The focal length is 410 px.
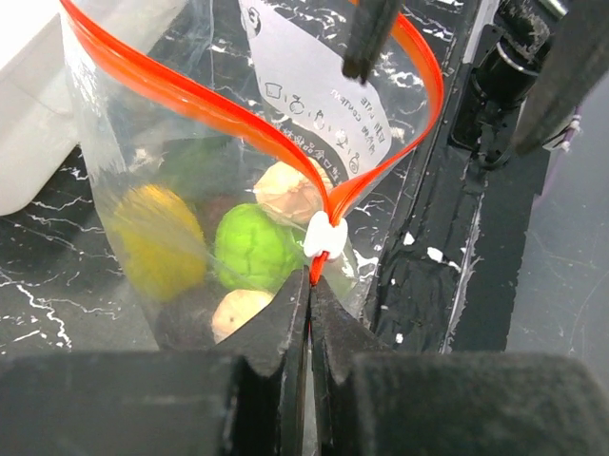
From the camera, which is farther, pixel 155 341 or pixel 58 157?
pixel 58 157

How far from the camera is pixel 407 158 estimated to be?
42.9 centimetres

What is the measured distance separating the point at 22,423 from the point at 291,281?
4.06 inches

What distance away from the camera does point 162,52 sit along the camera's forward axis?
0.429 meters

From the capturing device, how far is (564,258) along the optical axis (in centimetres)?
40.9

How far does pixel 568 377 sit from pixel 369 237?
357mm

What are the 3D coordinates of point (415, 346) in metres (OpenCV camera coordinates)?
(0.097, 0.103, 0.356)

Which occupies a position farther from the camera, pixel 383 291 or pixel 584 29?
pixel 383 291

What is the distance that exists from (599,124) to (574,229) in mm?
159

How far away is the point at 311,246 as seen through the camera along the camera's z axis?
137 millimetres

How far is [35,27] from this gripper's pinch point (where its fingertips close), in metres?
0.238

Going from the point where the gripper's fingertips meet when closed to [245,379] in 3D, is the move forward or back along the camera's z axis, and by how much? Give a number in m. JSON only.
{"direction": "back", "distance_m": 0.109}

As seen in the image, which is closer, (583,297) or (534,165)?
(583,297)

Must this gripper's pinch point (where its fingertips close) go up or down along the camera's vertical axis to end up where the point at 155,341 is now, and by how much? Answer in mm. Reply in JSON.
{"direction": "down", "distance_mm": 70}

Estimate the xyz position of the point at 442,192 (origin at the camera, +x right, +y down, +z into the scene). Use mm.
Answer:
(141, -37, 419)

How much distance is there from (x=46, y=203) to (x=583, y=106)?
0.596m

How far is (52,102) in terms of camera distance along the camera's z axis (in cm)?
30.9

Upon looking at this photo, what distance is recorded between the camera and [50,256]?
340 millimetres

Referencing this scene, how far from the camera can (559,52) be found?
0.107 metres

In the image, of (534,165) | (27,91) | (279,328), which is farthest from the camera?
(534,165)

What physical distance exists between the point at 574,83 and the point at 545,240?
367 mm

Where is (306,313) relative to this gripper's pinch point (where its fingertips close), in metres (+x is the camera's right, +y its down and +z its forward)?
(-0.001, 0.003, -0.037)

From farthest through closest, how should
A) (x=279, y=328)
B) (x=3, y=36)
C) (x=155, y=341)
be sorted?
(x=155, y=341), (x=3, y=36), (x=279, y=328)

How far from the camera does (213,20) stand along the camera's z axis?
0.451 m

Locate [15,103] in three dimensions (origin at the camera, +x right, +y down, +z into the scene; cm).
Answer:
(-18.9, -8.2, 27.2)

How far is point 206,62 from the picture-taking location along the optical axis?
1.431 feet

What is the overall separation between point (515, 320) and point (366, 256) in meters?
0.151
